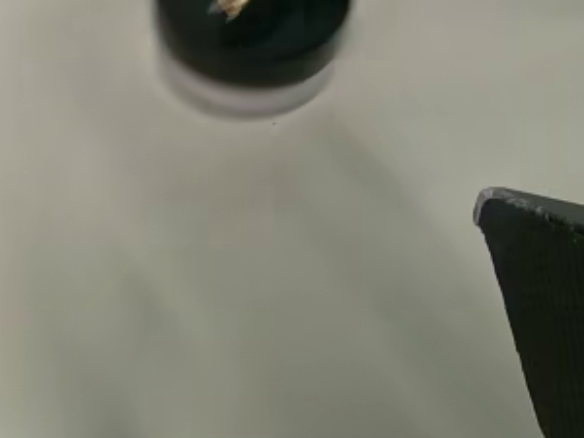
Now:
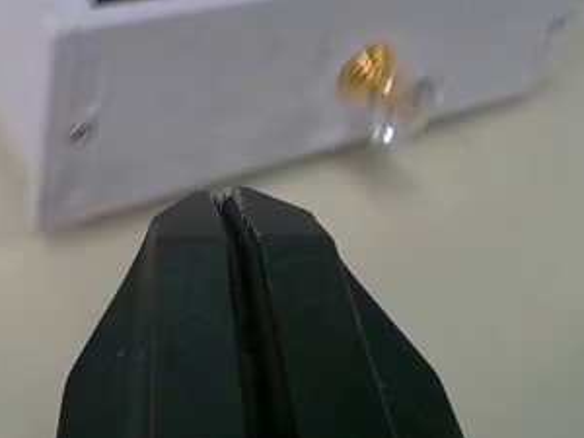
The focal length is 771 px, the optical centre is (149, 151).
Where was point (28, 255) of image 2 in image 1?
out of view
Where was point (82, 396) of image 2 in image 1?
on the gripper
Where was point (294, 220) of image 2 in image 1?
on the gripper
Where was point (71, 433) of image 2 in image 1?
on the gripper
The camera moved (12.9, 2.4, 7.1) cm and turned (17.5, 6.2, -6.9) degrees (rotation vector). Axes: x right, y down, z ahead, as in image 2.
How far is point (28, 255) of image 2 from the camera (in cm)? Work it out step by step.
Match in image 1: out of view, so can't triangulate
Estimated depth ≈ 16.0 cm
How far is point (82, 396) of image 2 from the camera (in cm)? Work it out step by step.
Match in image 1: it moves with the camera, so can't triangulate
Estimated depth ≈ 6.3 cm
